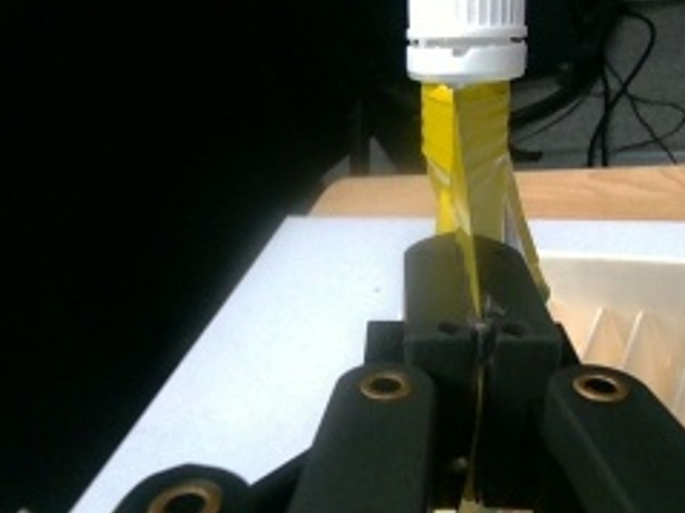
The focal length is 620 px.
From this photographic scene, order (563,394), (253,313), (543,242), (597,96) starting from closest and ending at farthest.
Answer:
(563,394) < (543,242) < (253,313) < (597,96)

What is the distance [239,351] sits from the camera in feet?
1.851

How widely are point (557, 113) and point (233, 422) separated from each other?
142.2 centimetres

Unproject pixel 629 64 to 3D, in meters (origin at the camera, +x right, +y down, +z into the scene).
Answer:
(0.762, -0.511, 1.596)

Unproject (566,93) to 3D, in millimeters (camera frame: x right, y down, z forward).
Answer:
(605, -442, 1639)

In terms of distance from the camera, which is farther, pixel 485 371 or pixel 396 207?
pixel 396 207

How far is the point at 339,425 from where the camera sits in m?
0.067

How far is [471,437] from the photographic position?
83mm

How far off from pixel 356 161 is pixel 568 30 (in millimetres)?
624

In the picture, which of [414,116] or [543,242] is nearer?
[543,242]

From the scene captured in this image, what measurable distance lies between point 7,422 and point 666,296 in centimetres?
72.8

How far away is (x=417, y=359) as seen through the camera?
81 mm

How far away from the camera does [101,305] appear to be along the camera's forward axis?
0.842 m

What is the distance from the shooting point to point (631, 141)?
4.588 ft

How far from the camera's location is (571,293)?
318 millimetres

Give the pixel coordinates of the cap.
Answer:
(468,10)

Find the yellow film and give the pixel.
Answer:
(471, 204)

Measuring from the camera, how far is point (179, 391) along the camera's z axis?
1.870 feet

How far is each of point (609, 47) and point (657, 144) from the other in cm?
49.4
